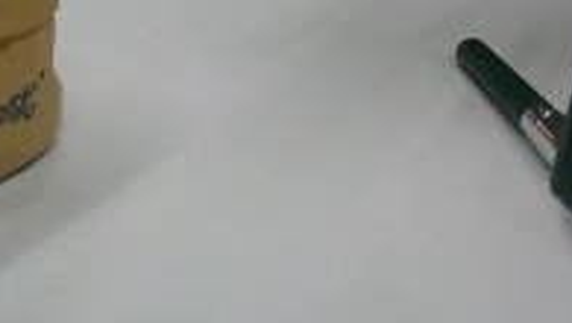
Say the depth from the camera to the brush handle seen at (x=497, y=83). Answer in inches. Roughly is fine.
13 inches.
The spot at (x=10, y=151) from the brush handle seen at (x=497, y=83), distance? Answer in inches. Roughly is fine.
9 inches.
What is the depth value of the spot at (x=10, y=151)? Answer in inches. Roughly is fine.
9 inches.
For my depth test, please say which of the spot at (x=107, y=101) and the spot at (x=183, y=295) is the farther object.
The spot at (x=107, y=101).
